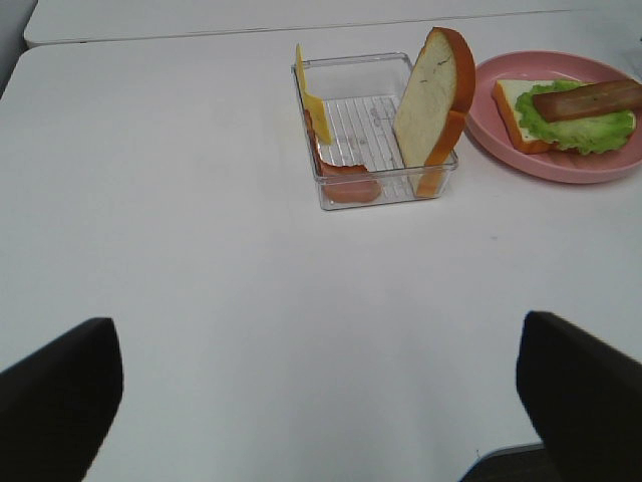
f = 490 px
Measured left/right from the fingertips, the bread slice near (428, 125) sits 0.106 meters to the right.
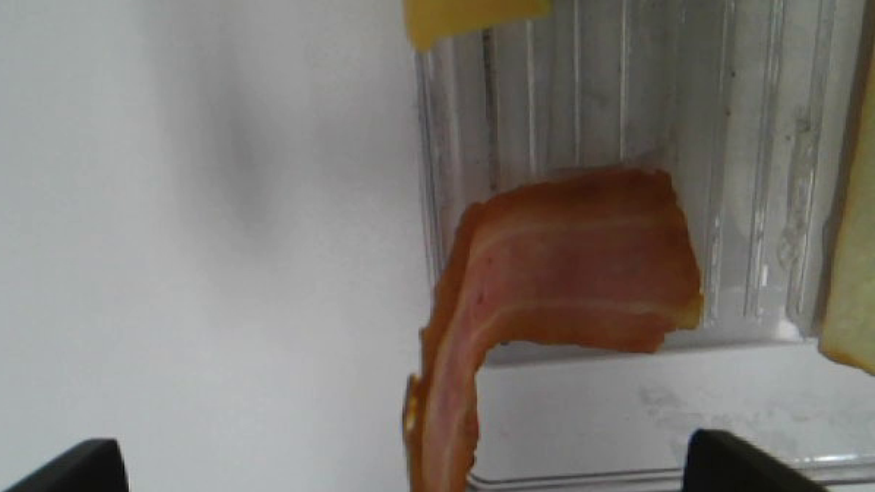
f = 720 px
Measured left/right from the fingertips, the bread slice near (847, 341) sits 0.113 meters to the right.
